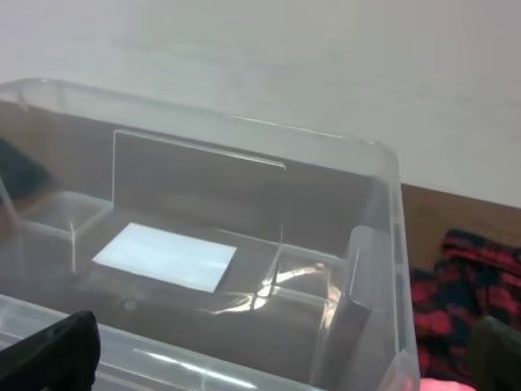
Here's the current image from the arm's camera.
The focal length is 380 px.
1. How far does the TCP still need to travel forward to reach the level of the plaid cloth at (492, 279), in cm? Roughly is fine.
Still 21 centimetres.
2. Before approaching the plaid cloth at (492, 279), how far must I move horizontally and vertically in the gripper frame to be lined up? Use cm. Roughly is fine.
Move 19 centimetres to the right and 13 centimetres down.
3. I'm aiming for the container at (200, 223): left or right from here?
Confirmed: left.
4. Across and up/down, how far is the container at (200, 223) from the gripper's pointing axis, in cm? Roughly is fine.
To center the container at (200, 223) on the tool axis, the gripper moves 9 centimetres to the left and 12 centimetres down.
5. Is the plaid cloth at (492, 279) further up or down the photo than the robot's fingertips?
The plaid cloth at (492, 279) is further up in the photo.
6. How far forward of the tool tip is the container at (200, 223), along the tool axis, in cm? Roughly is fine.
29 centimetres in the pointing direction.
